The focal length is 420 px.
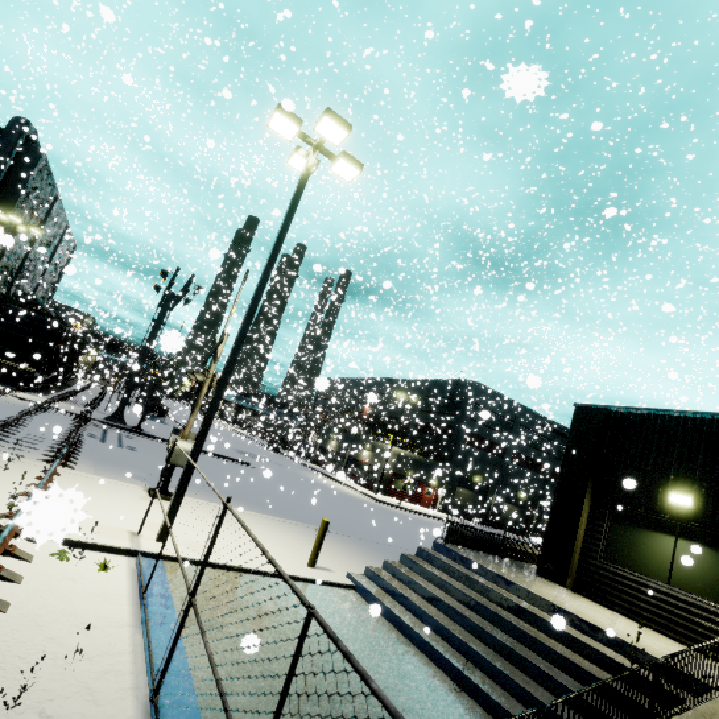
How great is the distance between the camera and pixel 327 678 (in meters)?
5.79

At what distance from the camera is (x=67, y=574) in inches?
247

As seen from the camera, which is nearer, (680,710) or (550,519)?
(680,710)

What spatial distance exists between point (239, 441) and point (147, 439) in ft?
95.3

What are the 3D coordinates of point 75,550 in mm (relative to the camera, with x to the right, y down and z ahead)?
(-4935, 3349, 7166)

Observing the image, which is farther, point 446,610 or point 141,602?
point 446,610

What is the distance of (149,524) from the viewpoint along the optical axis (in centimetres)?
935

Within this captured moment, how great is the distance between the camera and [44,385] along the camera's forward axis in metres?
34.2

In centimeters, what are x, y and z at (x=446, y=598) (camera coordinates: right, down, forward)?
(193, 535, 923)

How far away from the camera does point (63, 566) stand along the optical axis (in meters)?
6.48

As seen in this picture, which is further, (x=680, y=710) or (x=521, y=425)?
(x=521, y=425)

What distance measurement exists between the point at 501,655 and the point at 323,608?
340 centimetres

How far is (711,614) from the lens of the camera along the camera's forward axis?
8.59 m

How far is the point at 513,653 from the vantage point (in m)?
7.35

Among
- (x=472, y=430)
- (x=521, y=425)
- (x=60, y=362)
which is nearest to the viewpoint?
(x=60, y=362)

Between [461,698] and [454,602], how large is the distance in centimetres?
267

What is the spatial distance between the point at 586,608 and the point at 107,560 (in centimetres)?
982

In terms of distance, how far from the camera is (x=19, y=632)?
180 inches

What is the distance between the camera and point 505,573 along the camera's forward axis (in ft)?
33.8

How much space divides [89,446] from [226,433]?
46.2m

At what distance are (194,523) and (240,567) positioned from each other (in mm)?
2659

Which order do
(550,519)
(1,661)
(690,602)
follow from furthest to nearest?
(550,519)
(690,602)
(1,661)

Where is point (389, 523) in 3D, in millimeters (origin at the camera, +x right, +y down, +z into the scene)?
(1808, 9918, 25053)
